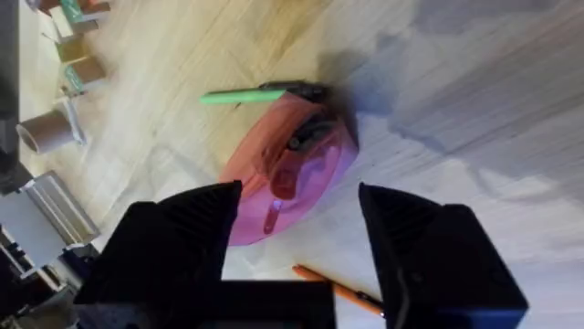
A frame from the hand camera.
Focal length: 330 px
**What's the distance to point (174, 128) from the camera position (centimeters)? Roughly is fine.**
Depth: 41 centimeters.

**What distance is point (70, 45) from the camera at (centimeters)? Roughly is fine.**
Somewhere near 41 centimeters.

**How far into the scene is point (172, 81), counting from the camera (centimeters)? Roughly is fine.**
Depth: 36 centimeters.

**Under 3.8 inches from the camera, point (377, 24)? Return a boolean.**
false

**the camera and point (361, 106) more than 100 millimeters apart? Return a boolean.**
true

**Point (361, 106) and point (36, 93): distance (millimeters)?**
Looks like 599 millimeters.

